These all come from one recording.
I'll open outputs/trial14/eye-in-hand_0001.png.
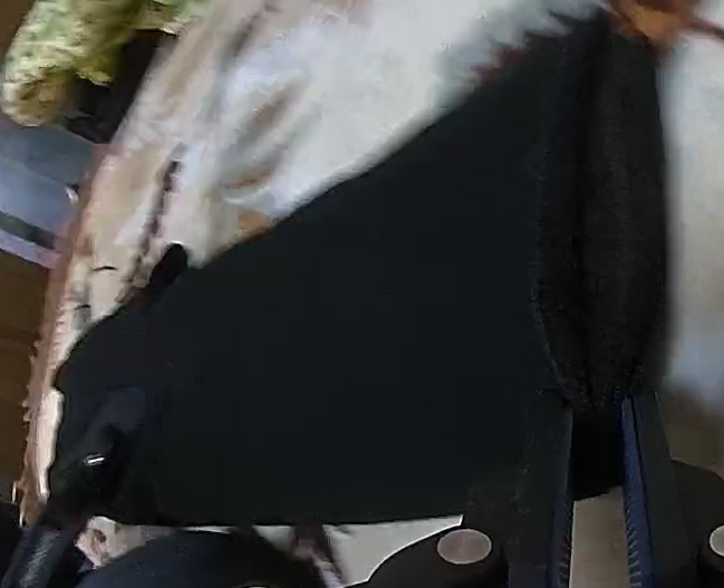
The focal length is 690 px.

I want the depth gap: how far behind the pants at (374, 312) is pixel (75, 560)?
9.2 centimeters

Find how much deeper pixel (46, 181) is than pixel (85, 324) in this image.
80.4 centimeters

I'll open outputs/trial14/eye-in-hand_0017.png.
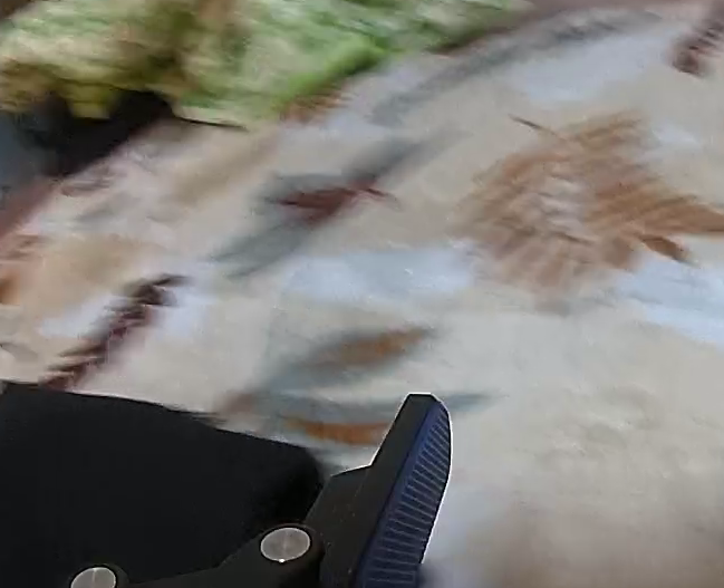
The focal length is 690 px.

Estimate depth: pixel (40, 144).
86.3 centimeters

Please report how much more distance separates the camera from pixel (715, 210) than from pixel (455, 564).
6.5 centimeters

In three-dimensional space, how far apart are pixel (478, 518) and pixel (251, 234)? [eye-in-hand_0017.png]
27.7 centimeters

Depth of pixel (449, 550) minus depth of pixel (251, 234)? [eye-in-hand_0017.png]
-23.8 centimeters

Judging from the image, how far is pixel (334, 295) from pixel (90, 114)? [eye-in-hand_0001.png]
91.5 centimeters

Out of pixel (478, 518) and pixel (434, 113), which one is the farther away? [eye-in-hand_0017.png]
pixel (434, 113)

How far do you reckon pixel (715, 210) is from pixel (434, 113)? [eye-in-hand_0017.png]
23.8 centimeters

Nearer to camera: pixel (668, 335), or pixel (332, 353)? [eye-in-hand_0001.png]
pixel (668, 335)

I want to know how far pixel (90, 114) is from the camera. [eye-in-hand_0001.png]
98.4 centimeters

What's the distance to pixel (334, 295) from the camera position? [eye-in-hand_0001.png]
21.7 centimeters

